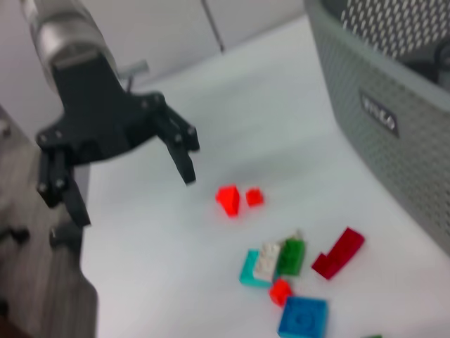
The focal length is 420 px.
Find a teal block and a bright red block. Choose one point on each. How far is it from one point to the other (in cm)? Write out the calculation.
Teal block: at (247, 279), depth ≈ 36.2 cm
Bright red block: at (227, 196), depth ≈ 43.5 cm
Difference in the image plane ≈ 6.8 cm
Depth difference = 43.5 − 36.2 = 7.3 cm
Distance = √(difference in the image plane² + depth difference²) = √(6.8² + 7.3²) = 10.0 cm
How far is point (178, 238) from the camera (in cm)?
44.3
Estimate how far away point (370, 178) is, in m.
0.41
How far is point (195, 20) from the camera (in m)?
0.70
